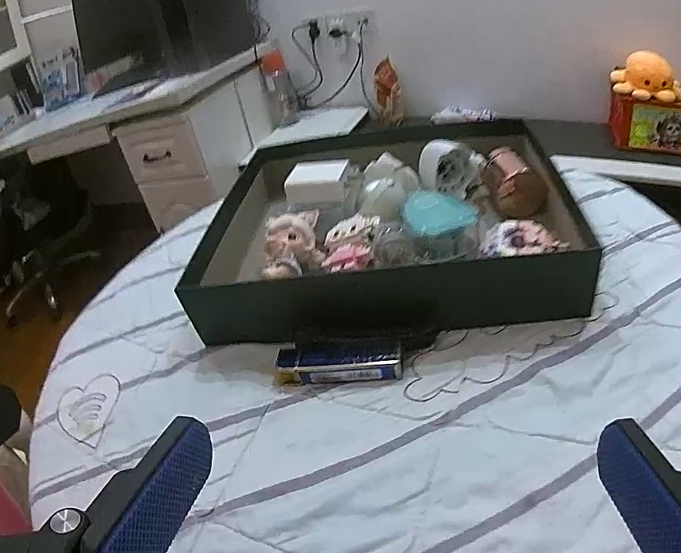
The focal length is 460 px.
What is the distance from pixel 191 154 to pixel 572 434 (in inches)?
47.71

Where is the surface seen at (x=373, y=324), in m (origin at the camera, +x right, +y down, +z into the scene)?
(0.021, 0.031, 0.299)

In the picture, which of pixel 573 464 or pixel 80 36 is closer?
pixel 573 464

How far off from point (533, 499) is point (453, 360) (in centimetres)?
10.4

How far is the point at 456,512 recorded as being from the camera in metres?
0.198

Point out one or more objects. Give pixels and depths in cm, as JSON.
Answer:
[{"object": "round table", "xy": [411, 491], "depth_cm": 21.4}]

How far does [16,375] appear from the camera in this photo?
4.917ft

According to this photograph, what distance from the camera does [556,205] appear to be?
0.340 m

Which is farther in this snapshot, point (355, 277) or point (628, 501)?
point (355, 277)

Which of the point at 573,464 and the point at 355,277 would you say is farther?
the point at 355,277

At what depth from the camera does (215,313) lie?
31.0cm

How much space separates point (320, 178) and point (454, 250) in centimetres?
12.9

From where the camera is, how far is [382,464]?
0.230m

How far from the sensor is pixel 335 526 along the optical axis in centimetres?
20.7

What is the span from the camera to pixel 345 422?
0.257m

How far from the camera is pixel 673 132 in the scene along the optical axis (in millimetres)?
985

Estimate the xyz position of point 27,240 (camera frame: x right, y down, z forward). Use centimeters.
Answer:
(-131.9, -15.9, 161.1)

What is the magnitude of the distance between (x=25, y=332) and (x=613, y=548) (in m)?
2.189
